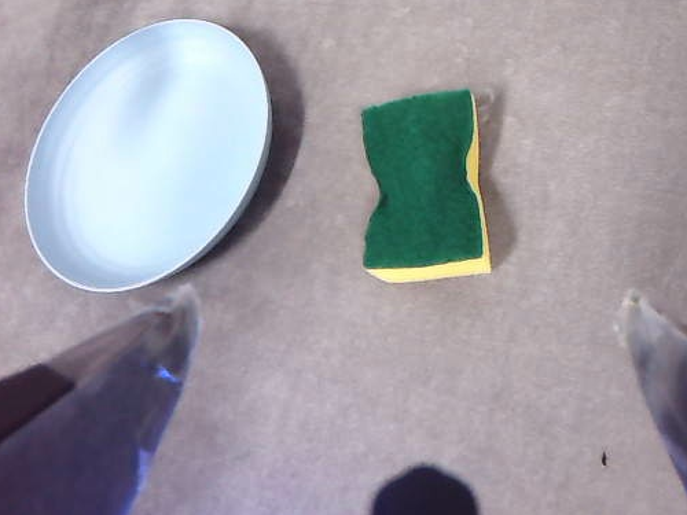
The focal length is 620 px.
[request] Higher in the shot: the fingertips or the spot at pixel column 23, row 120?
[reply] the spot at pixel column 23, row 120
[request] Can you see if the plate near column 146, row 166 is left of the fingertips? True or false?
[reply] true
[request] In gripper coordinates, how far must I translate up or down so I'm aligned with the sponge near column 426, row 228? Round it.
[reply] 0.07 meters down
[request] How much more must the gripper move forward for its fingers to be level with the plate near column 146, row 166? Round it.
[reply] 0.31 meters
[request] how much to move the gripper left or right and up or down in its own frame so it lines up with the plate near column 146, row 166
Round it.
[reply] 0.19 meters left, 0.07 meters down
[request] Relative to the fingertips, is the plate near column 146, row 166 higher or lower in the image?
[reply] higher
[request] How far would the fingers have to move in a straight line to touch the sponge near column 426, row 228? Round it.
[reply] 0.20 meters
